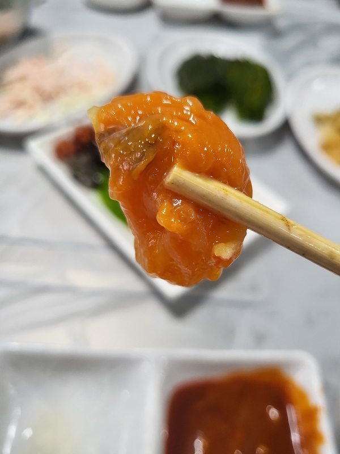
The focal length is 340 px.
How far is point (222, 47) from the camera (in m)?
0.33
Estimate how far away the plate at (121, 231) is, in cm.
25.7
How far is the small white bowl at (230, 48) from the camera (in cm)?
33.8
